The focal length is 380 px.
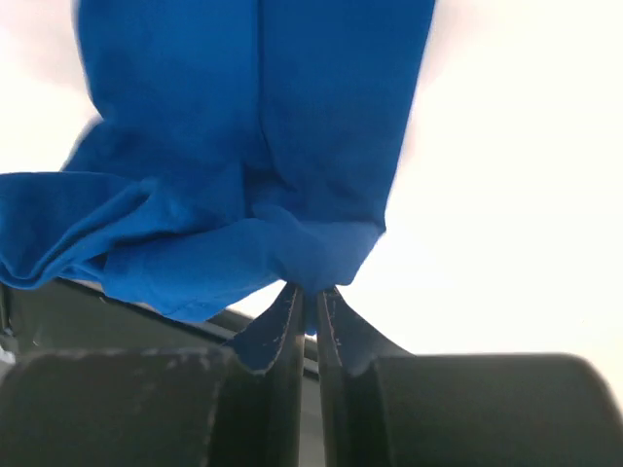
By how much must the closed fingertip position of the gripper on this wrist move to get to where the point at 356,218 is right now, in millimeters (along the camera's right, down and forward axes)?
(32, -29, 99)

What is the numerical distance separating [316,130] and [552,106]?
135 millimetres

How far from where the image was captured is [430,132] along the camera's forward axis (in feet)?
0.753

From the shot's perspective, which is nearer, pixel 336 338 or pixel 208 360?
pixel 208 360

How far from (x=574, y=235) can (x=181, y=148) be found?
0.850 ft

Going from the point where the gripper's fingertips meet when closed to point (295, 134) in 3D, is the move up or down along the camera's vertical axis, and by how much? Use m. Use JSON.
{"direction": "up", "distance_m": 0.081}

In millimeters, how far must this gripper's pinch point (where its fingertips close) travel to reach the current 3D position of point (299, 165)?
115

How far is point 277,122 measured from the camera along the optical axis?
0.785ft

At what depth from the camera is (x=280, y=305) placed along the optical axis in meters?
0.109

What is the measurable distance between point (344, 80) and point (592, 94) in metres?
0.137

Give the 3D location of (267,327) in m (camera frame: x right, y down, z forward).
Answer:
(-0.010, 0.022, 0.092)

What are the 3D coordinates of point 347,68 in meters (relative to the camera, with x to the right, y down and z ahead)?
(0.022, -0.096, 0.219)

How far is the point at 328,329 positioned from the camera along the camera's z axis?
0.299 ft

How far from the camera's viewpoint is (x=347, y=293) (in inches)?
10.99

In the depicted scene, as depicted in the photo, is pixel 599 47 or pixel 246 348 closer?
pixel 246 348

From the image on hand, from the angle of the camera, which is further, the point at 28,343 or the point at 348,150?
the point at 28,343

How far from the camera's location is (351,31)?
8.28 inches

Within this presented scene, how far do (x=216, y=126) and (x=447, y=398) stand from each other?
0.246 metres

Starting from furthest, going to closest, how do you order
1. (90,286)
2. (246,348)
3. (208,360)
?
(90,286) > (246,348) > (208,360)

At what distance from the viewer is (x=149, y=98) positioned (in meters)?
0.252

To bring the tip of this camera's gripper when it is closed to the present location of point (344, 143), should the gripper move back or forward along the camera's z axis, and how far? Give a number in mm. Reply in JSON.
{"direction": "forward", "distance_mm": 87}

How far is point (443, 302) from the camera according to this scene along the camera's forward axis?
0.873ft

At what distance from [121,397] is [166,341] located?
0.327 meters

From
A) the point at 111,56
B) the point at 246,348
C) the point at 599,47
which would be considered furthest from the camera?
the point at 111,56

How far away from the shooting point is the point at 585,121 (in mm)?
210

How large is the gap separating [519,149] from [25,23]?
0.332 meters

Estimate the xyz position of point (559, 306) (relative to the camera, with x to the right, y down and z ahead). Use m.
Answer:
(0.167, 0.048, 0.250)
